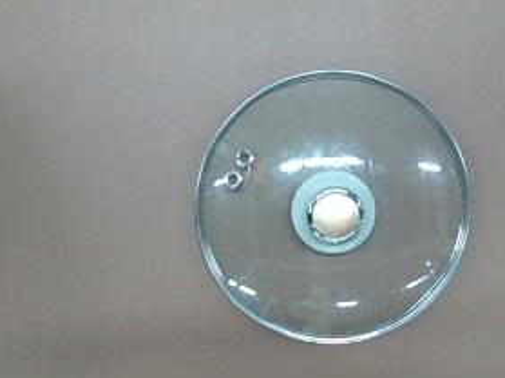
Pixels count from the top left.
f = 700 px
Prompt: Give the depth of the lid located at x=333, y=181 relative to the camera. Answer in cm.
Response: ~60.0 cm

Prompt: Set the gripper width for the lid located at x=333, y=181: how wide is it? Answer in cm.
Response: ~23.9 cm

